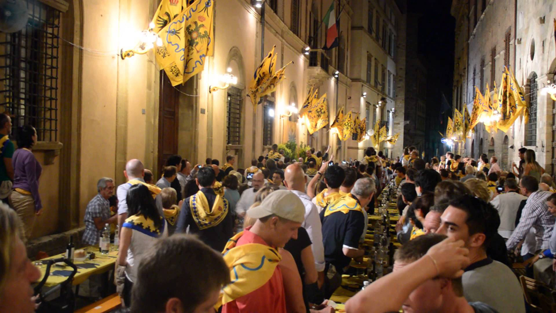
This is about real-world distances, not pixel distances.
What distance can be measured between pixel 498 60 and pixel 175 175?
20.9 m

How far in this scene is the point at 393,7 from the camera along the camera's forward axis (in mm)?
49781

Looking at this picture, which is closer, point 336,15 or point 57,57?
point 57,57

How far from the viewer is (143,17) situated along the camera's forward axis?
10.1 metres

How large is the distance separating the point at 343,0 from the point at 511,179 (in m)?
25.8

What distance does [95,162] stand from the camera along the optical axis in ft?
28.7

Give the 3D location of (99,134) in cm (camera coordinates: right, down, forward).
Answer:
(-328, -41, 883)

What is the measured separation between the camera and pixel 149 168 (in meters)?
10.7

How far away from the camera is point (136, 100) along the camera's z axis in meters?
10.1

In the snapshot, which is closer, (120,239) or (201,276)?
(201,276)

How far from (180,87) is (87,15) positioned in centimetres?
460

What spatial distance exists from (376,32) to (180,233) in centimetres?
4231

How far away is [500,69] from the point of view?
2359 centimetres

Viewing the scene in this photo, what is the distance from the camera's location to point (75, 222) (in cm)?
823

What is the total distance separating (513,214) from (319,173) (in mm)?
3279

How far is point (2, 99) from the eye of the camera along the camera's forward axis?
6.71 m

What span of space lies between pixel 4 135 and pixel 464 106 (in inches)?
890

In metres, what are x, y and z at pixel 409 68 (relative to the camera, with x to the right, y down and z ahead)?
(15.84, -10.55, 57.66)

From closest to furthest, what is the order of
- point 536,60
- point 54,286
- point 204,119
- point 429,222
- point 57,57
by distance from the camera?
point 429,222 < point 54,286 < point 57,57 < point 204,119 < point 536,60

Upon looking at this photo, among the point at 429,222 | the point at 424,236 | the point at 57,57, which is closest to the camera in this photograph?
the point at 424,236

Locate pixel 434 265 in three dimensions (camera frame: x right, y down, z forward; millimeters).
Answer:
(594, 412, 1819)

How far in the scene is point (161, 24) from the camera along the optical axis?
9188 mm

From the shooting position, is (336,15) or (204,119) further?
(336,15)
